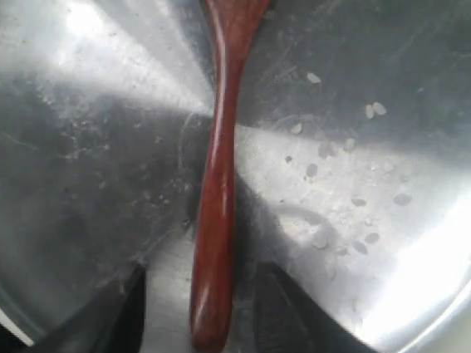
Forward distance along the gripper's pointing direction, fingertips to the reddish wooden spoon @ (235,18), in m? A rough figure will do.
0.05

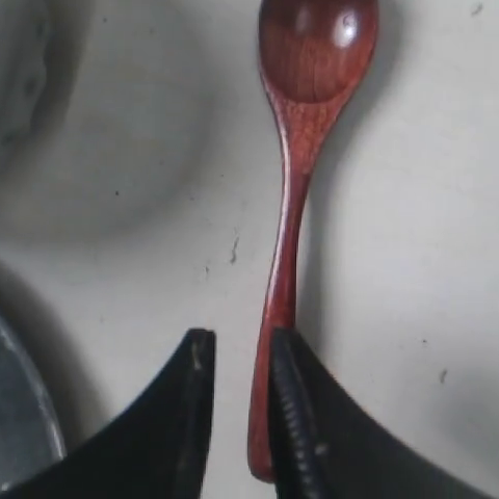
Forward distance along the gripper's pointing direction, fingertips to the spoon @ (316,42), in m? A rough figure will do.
0.08

